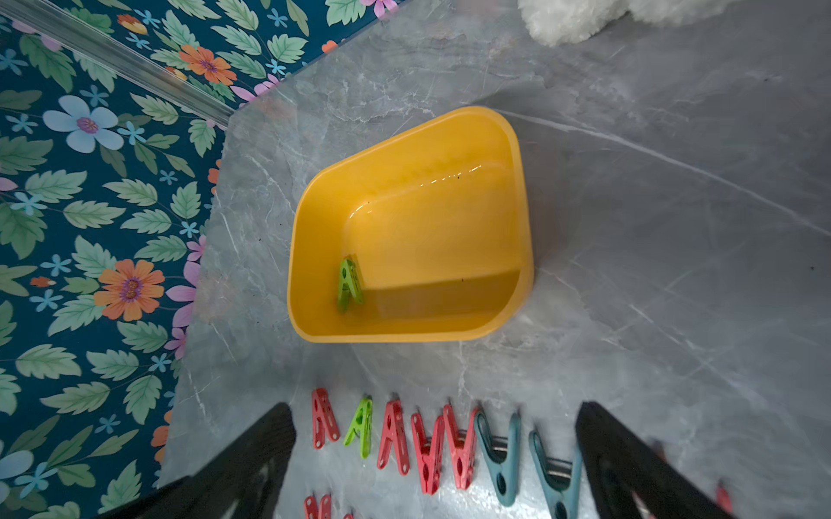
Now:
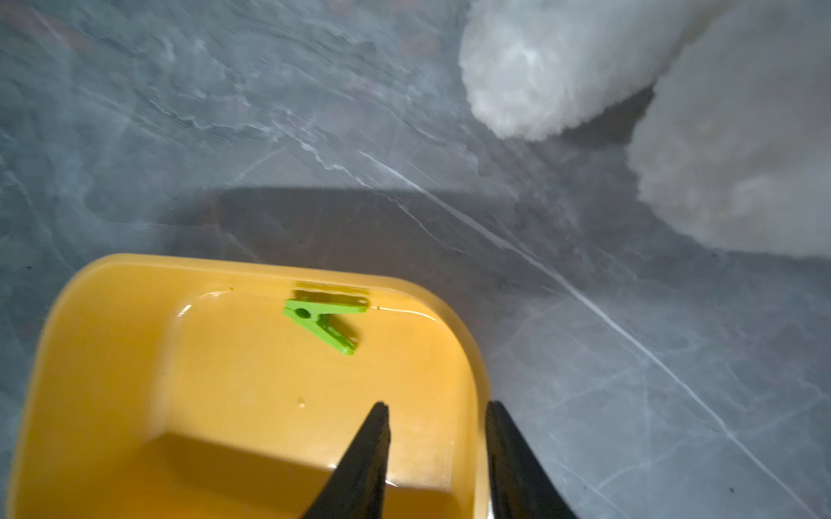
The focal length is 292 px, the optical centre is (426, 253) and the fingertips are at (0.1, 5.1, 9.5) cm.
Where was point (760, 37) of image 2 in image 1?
out of view
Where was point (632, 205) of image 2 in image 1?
[678, 66]
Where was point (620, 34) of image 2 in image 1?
out of view
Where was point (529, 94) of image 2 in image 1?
[563, 1]
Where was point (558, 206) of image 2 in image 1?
[611, 89]
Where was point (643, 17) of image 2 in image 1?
out of view
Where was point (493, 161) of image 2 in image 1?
[555, 76]
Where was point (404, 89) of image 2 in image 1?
[487, 53]
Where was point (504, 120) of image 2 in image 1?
[551, 28]
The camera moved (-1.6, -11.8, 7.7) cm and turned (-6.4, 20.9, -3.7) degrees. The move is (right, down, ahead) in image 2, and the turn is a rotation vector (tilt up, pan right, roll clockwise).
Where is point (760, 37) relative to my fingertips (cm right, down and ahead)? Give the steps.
Match in image 1: out of view, so can't triangulate
Depth by eye ~ 10.6 cm
Right of the camera ~ 12.2 cm
Down from the camera ~ -7.4 cm
From the fingertips = (right, down, depth) - fingertips = (12.2, -7.4, 10.6) - (0.1, 5.1, 9.5) = (12.1, -12.5, 1.1) cm
If I closed now, would that point be between the fingertips? no
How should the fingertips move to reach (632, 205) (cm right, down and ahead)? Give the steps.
Match in image 1: (678, 66)
Lens distortion: small, but non-square pixels can throw off triangulation
Depth by eye ~ 17.6 cm
Right of the camera ~ 12.4 cm
Down from the camera ~ -2.7 cm
From the fingertips = (right, down, depth) - fingertips = (12.4, -2.7, 17.6) - (0.1, 5.1, 9.5) = (12.3, -7.8, 8.1) cm
If I closed now, would that point be between the fingertips? no
